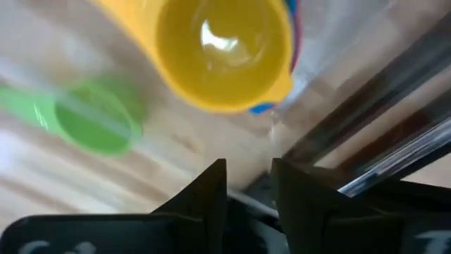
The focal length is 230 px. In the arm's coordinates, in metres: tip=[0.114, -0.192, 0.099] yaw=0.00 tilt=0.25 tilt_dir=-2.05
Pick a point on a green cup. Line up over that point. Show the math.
Green cup: pixel (96, 116)
Spot straight below the gripper: (254, 83)
Gap right in the picture ≈ -0.146 m
Gap up in the picture ≈ -0.030 m
Picture right, in the arm's axes = (cos(yaw), sin(yaw)) = (cos(0.00), sin(0.00)) = (1.000, 0.000)
Picture up, in the arm's axes = (-sin(yaw), cos(yaw)) = (0.000, 1.000)
Move = gap right · picture right + gap up · picture up = -0.146 · (1.000, 0.000) + (-0.030) · (0.000, 1.000) = (-0.146, -0.030) m
Goal = tip + move = (0.114, -0.192) + (-0.146, -0.030) = (-0.032, -0.222) m
Distance to move = √((-0.146)² + (-0.030)²) = 0.149 m
Already lined up (within 0.02 m)? 0.149 ≥ 0.02, so no
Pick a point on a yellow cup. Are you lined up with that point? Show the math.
Yellow cup: pixel (176, 30)
Spot straight below the gripper: (254, 83)
Gap right in the picture ≈ -0.047 m
Gap up in the picture ≈ 0.053 m
Picture right, in the arm's axes = (cos(yaw), sin(yaw)) = (cos(0.00), sin(0.00)) = (1.000, 0.000)
Picture up, in the arm's axes = (-sin(yaw), cos(yaw)) = (0.000, 1.000)
Move = gap right · picture right + gap up · picture up = -0.047 · (1.000, 0.000) + 0.053 · (0.000, 1.000) = (-0.047, 0.053) m
Goal = tip + move = (0.114, -0.192) + (-0.047, 0.053) = (0.067, -0.139) m
Distance to move = √((-0.047)² + 0.053²) = 0.071 m
Lined up (within 0.02 m)? 0.071 ≥ 0.02, so no
